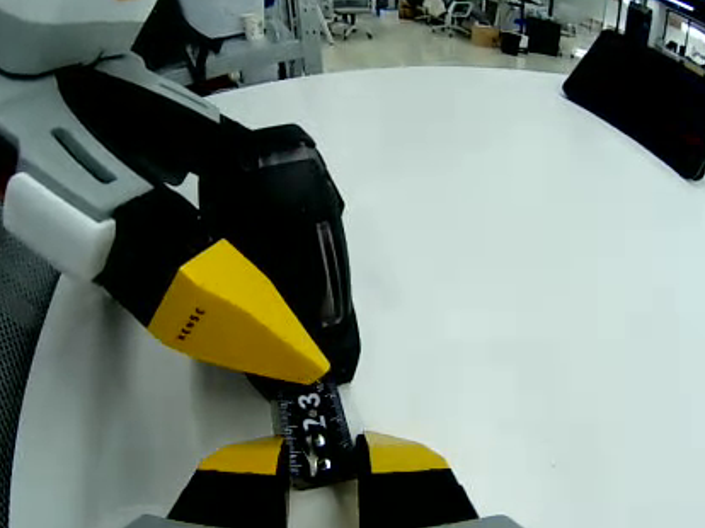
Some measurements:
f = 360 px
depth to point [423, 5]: 3.884 metres
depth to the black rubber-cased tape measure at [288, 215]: 0.103 metres
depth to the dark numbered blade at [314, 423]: 0.113 metres
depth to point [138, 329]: 0.159 metres
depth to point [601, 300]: 0.168 metres
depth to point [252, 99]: 0.377 metres
